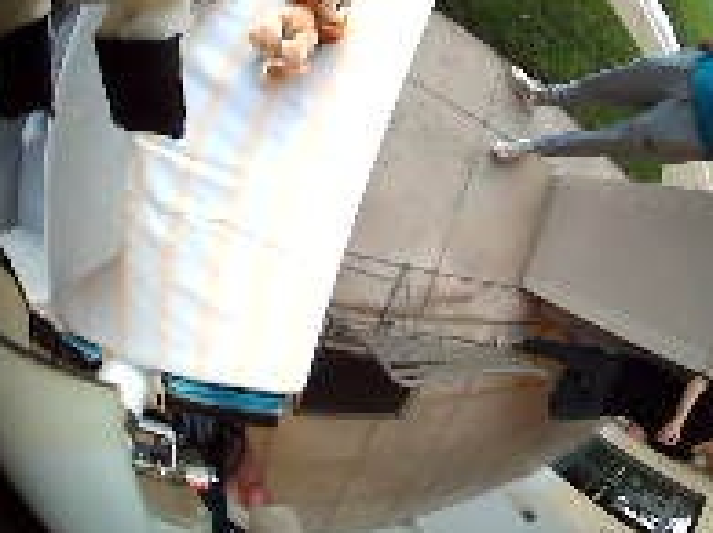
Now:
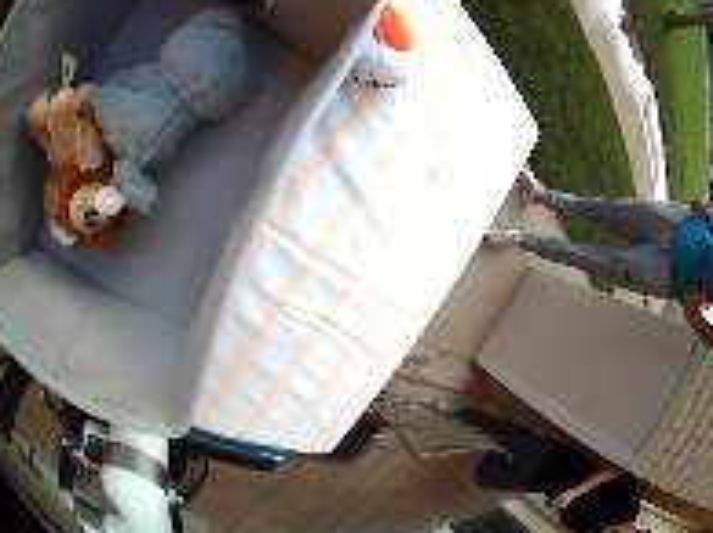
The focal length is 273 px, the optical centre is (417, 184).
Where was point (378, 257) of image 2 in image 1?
[258, 145]
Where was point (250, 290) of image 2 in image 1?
[148, 206]
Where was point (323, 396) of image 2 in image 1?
[259, 311]
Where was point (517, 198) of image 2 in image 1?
[517, 105]
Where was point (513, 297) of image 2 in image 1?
[546, 212]
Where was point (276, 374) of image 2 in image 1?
[200, 294]
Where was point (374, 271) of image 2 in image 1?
[259, 161]
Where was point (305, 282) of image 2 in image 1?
[190, 186]
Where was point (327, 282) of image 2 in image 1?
[213, 182]
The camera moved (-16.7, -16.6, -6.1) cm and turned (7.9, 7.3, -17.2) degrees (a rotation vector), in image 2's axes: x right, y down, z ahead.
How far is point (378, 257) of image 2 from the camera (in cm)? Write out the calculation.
Match in image 1: (258, 145)
Lens distortion: too large to triangulate
Estimated depth ≈ 35.2 cm
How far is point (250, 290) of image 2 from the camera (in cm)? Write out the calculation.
Match in image 1: (148, 206)
Lens distortion: too large to triangulate
Estimated depth ≈ 26.8 cm
